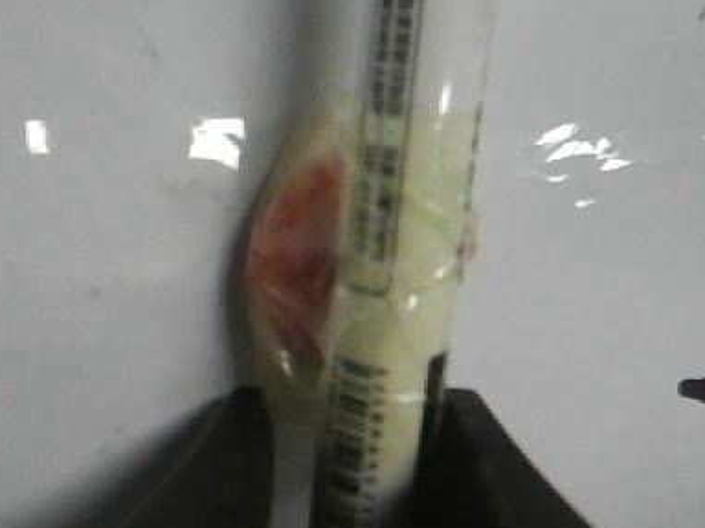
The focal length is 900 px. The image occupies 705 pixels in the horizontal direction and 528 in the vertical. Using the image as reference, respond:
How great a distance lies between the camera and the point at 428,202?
3.55 inches

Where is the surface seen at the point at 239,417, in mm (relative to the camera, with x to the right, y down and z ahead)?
(-12, 17, 102)

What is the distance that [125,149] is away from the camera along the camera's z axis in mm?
103

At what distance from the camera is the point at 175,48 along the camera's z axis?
0.103 meters

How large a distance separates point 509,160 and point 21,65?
6.3 cm

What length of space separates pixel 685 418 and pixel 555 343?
29mm

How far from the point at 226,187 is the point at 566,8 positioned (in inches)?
2.07

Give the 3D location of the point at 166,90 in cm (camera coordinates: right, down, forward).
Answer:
(-2.2, -2.0, 10.3)

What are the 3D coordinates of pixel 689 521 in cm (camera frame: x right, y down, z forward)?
(5.4, 4.1, 15.0)

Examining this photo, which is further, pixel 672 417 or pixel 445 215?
pixel 672 417

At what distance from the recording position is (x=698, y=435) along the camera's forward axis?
0.147 meters

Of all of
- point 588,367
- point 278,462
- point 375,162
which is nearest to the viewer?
point 375,162

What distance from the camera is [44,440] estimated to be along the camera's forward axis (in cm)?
10.8

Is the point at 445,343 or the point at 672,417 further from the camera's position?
the point at 672,417

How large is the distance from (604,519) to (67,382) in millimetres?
85

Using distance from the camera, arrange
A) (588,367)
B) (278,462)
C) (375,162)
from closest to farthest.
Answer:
(375,162) → (278,462) → (588,367)

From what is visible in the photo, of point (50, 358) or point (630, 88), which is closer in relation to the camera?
point (50, 358)

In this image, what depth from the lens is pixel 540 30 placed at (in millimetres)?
120

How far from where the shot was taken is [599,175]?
0.129 m

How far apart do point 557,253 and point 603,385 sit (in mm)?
23

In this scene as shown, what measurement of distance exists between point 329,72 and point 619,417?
7.1 cm

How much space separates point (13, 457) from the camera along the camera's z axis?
107mm

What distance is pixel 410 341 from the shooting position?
0.093 meters
